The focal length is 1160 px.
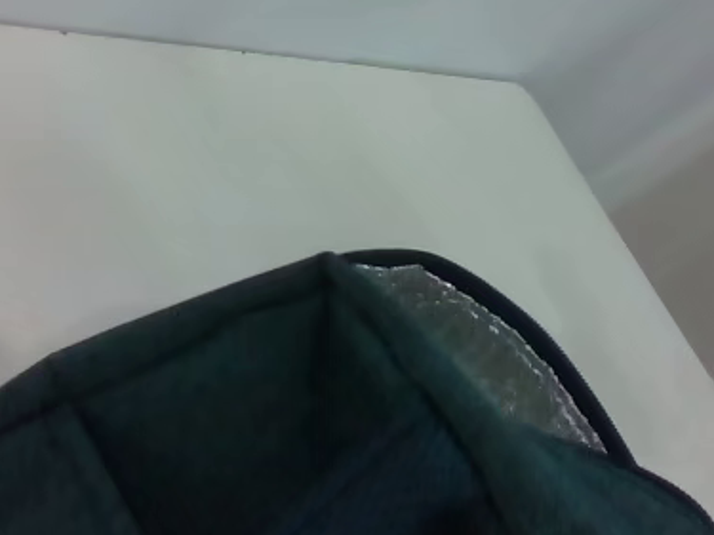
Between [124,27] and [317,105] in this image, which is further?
[317,105]

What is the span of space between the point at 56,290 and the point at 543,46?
52.1cm

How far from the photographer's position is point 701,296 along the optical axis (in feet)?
5.13

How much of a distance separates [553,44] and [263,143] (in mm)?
343

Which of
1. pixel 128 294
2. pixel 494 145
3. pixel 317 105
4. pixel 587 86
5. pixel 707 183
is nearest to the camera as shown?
pixel 128 294

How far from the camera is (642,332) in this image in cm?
83.7

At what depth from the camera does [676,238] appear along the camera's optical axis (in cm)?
156.7

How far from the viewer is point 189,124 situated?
0.55 m

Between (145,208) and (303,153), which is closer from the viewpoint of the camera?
(145,208)

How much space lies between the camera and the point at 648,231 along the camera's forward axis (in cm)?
158.5

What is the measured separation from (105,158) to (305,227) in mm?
123

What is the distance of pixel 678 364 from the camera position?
85.3 centimetres

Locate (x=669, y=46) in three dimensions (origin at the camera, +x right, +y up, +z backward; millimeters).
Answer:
(270, 192, -1005)

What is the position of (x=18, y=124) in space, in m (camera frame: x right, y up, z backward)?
(-0.136, 0.057, -0.463)

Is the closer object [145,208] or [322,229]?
[145,208]

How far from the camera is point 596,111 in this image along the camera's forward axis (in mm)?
1085

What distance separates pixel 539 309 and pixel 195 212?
28.5cm

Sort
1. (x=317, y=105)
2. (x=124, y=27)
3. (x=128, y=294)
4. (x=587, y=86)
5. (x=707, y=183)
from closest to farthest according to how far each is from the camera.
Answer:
1. (x=128, y=294)
2. (x=124, y=27)
3. (x=317, y=105)
4. (x=587, y=86)
5. (x=707, y=183)

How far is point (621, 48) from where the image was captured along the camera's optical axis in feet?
3.10

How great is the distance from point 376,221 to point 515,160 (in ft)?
0.75

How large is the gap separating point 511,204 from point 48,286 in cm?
42.1

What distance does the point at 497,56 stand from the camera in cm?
82.4

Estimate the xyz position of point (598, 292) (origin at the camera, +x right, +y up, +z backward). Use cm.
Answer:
(16.9, -1.7, -81.6)
